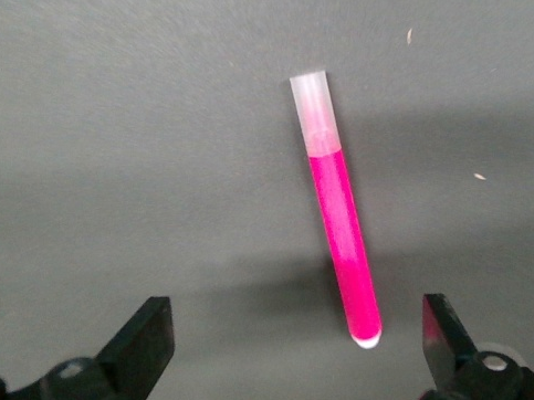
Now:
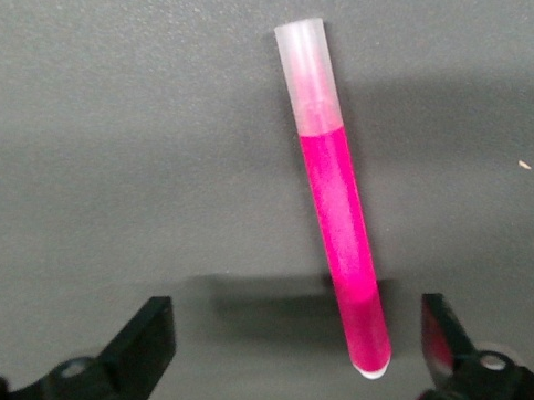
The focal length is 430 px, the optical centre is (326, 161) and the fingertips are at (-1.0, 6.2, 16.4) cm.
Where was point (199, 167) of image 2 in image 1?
[231, 182]
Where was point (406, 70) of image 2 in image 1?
[387, 106]
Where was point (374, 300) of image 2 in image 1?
[367, 283]
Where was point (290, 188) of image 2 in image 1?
[301, 197]
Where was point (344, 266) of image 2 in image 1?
[343, 256]
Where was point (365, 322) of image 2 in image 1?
[360, 300]
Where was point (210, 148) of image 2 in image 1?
[240, 167]
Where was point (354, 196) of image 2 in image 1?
[350, 202]
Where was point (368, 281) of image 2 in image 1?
[363, 268]
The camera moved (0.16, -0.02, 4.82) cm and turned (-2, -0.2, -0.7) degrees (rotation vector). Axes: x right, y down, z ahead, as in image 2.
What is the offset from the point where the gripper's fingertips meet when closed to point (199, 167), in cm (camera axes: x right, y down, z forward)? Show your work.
Match in image 1: (231, 182)
Lens distortion: small
With the camera's turn undone = (231, 182) rotated by (2, 0.2, 0.7) degrees = (233, 166)
Parallax in x = 233 - 199 = 34 px
Pixels from centre = 233 - 326 = -93 px
Depth = (focal length * move right - pixels from centre * move ahead) / parallax = (430 * 0.16 - (-93) * 4.82) / 34 = (68.8 - (-448.26)) / 34 = 517.06 / 34 = 15.2 cm
Right of the camera = (x - centre x) * depth / focal length = (199 - 326) * 15.2 / 430 = -4.5 cm
Down from the camera = (y - centre y) * depth / focal length = (167 - 161) * 15.2 / 430 = 0.2 cm
Offset = (right, down, depth) - fingertips = (-4.5, 0.2, 15.2) - (-1.0, 6.2, 16.4) = (-3.5, -6.0, -1.2) cm
Between the fingers? no
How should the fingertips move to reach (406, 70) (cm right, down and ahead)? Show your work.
Match in image 1: (387, 106)
Lens distortion: small
With the camera's turn undone = (387, 106) rotated by (2, 0.2, 0.7) degrees = (390, 91)
Parallax in y = 91 - 70 = 21 px
Pixels from centre = 91 - 161 = -70 px
Depth = (focal length * move down - pixels from centre * move ahead) / parallax = (430 * (-0.02) - (-70) * 4.82) / 21 = (-8.6 - (-337.4)) / 21 = 328.8 / 21 = 15.7 cm
Right of the camera = (x - centre x) * depth / focal length = (406 - 326) * 15.7 / 430 = 2.9 cm
Down from the camera = (y - centre y) * depth / focal length = (70 - 161) * 15.7 / 430 = -3.3 cm
Offset = (right, down, depth) - fingertips = (2.9, -3.3, 15.7) - (-1.0, 6.2, 16.4) = (3.9, -9.5, -0.7) cm
Between the fingers? no
